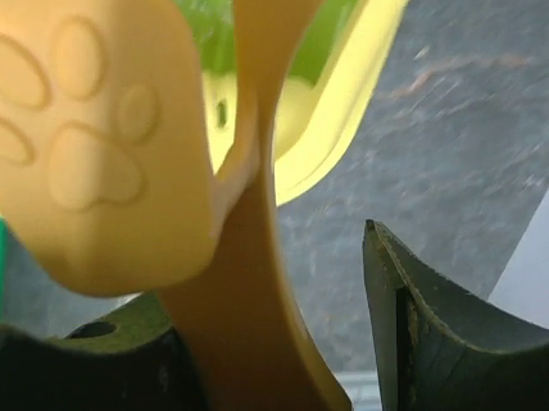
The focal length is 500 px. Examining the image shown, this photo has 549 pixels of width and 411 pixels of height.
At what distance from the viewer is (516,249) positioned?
476mm

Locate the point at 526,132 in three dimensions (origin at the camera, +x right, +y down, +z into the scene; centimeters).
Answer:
(21.1, -6.1, 40.1)

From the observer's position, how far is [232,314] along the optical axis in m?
0.08

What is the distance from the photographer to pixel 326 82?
0.22 metres

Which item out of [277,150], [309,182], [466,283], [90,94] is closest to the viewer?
[90,94]

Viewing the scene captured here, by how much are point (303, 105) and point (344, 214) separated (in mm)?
179

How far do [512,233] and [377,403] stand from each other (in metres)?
0.23

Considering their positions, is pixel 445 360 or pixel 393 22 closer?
pixel 445 360

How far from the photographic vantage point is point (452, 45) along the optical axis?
0.34 metres

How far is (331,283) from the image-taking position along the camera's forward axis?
436 millimetres

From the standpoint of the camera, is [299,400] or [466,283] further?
[466,283]

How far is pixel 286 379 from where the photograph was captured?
0.294 ft

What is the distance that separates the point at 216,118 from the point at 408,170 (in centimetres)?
20.5

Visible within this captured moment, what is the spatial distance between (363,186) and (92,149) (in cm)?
34.7

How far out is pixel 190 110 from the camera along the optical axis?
5.3cm

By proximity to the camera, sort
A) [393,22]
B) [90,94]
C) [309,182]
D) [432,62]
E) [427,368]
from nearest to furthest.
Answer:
[90,94]
[427,368]
[393,22]
[309,182]
[432,62]

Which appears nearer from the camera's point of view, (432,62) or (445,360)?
(445,360)

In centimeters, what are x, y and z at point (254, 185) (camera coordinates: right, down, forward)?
(-0.3, -0.3, 7.5)

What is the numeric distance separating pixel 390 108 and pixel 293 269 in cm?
15.3

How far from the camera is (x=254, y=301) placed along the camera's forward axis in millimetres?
83

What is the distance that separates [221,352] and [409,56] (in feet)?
0.99

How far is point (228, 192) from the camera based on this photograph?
0.07 meters

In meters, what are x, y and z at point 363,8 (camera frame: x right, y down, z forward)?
(0.036, -0.080, 0.196)
